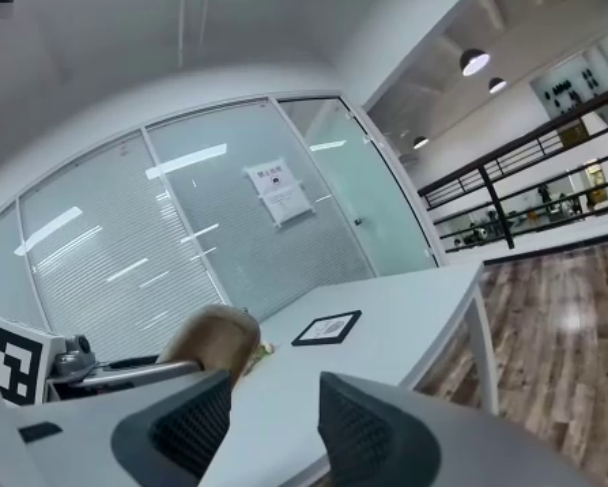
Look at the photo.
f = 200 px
(1) So how much further back is the surface at column 358, row 250 than the surface at column 132, row 253, then (millimeters)? Roughly is fine. Tell me briefly.
Solution: I'd say 687 mm.
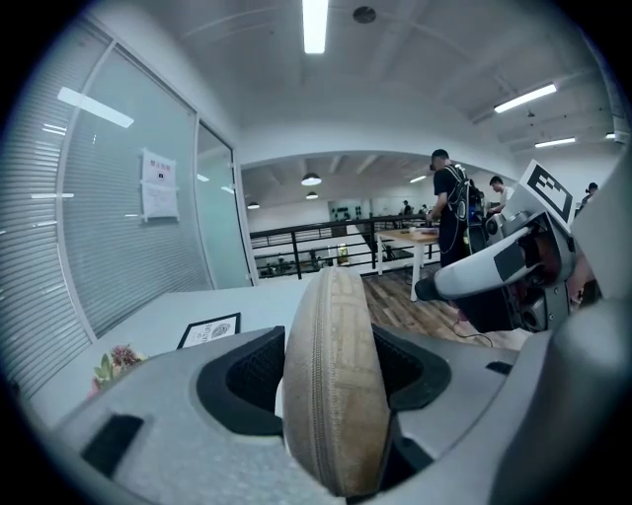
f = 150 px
(2) So how much further back is the surface at column 352, row 276 than the surface at column 321, row 351, then (millimeters)? Roughly is fine. Tell me briefly.
Solution: I'd say 44 mm.
